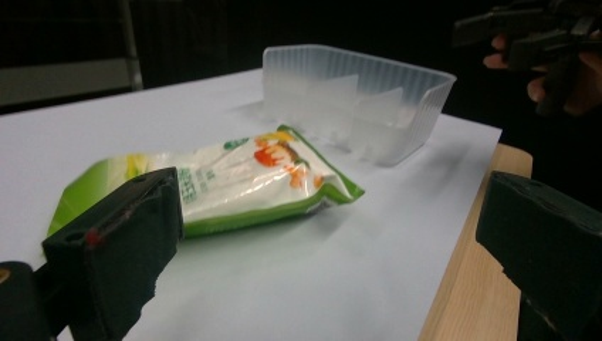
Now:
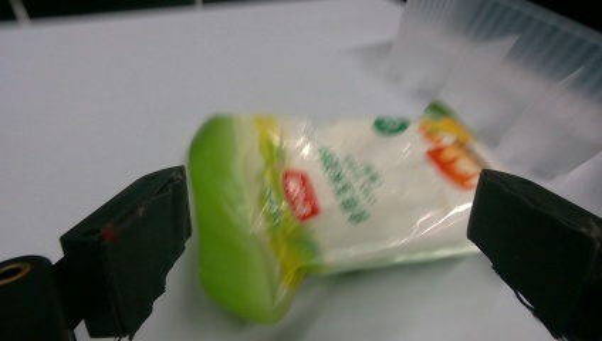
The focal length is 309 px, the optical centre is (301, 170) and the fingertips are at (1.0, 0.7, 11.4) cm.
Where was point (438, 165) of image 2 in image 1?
[257, 159]
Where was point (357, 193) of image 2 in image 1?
[196, 188]
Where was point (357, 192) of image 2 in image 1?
[196, 188]
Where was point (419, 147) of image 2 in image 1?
[249, 151]
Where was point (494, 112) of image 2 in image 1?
[340, 128]
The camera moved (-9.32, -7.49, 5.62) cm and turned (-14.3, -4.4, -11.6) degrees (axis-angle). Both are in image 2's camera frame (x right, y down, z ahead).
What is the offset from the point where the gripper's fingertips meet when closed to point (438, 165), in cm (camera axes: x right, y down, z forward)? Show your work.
Match in image 1: (257, 159)
Lens distortion: small
Corrected for the turn = (257, 159) rotated by (14.3, 4.4, 11.6) degrees = (291, 74)
Disparity in x = 291 - 438 = -147 px
Pixels from centre = 291 - 301 = -10 px
Depth = (focal length × move right - pixels from centre × move ahead) / disparity = (309 × (-9.32) - (-10) × 5.62) / (-147) = (-2879.88 - (-56.2)) / (-147) = -2823.68 / (-147) = 19.2 cm
Right of the camera = (x - centre x) × depth / focal length = (438 - 301) × 19.2 / 309 = 8.5 cm
Down from the camera = (y - centre y) × depth / focal length = (165 - 170) × 19.2 / 309 = -0.3 cm
Offset = (right, down, depth) - fingertips = (8.5, -0.3, 19.2) - (1.0, 0.7, 11.4) = (7.5, -1.0, 7.8) cm
Would the fingertips close on that exact spot? no
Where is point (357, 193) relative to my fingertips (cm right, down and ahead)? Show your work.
Match in image 1: (196, 188)
Lens distortion: small
Corrected for the turn = (196, 188) rotated by (14.3, 4.4, 11.6) degrees = (226, 92)
Disparity in x = 226 - 357 = -131 px
Pixels from centre = 226 - 301 = -75 px
Depth = (focal length × move right - pixels from centre × move ahead) / disparity = (309 × (-9.32) - (-75) × 5.62) / (-131) = (-2879.88 - (-421.5)) / (-131) = -2458.38 / (-131) = 18.8 cm
Right of the camera = (x - centre x) × depth / focal length = (357 - 301) × 18.8 / 309 = 3.4 cm
Down from the camera = (y - centre y) × depth / focal length = (193 - 170) × 18.8 / 309 = 1.4 cm
Offset = (right, down, depth) - fingertips = (3.4, 1.4, 18.8) - (1.0, 0.7, 11.4) = (2.4, 0.7, 7.4) cm
Would the fingertips close on that exact spot? no
